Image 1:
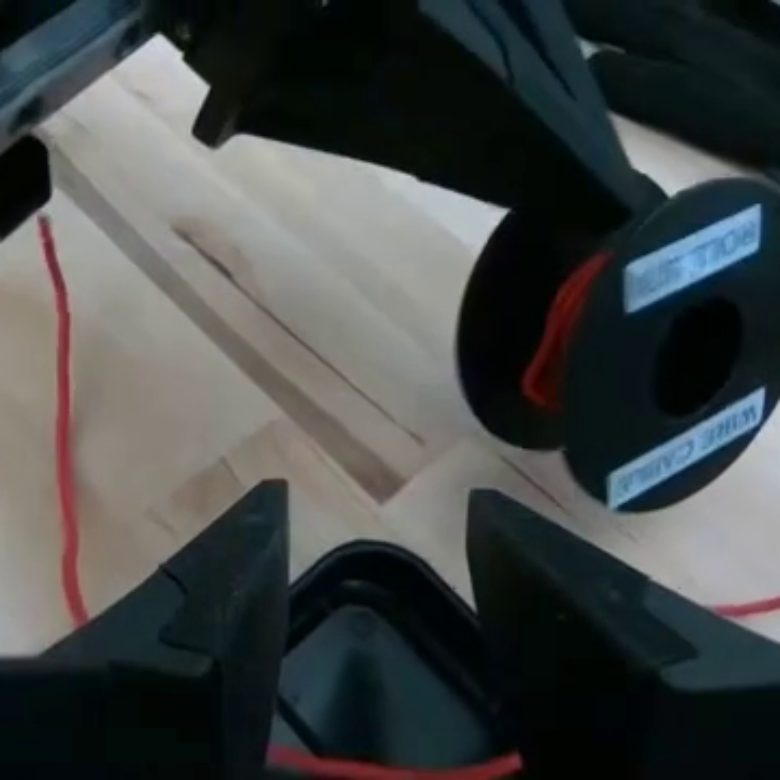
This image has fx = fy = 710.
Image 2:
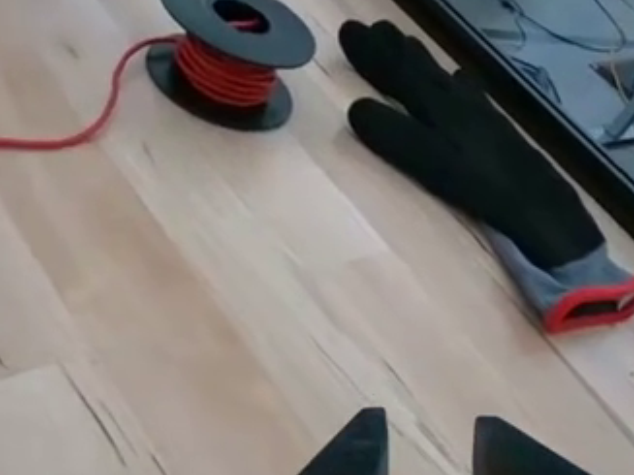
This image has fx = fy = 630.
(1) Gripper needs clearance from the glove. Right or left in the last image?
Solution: left
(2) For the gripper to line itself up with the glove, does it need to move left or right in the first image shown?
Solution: right
